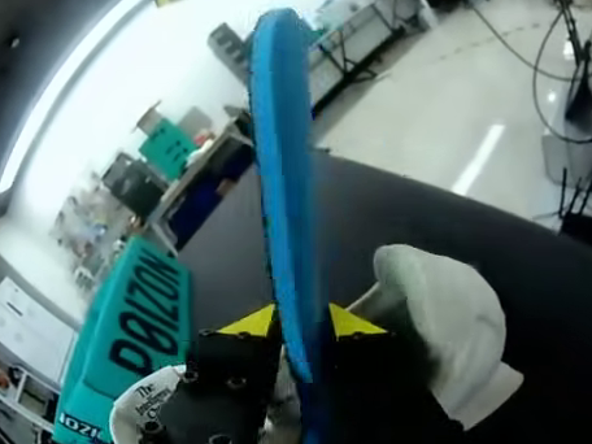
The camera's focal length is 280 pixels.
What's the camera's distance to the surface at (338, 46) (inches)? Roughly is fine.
The camera is 110 inches from the surface at (338, 46).

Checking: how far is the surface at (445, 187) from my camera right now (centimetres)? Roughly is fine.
Around 115 centimetres.

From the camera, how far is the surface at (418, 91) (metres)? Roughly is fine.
It's roughly 1.87 metres from the lens.

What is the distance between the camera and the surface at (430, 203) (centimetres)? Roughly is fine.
Somewhere near 25 centimetres.

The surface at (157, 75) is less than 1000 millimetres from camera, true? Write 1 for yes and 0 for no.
0

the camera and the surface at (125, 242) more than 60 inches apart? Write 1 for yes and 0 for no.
1

